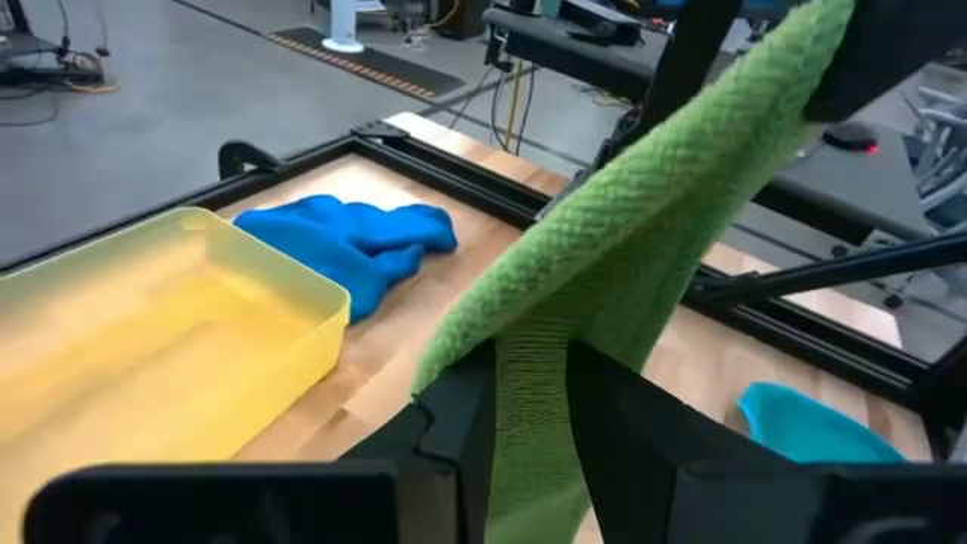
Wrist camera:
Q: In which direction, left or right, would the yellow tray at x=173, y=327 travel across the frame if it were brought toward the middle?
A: right
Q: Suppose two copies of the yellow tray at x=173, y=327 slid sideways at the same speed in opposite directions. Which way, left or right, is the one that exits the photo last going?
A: right
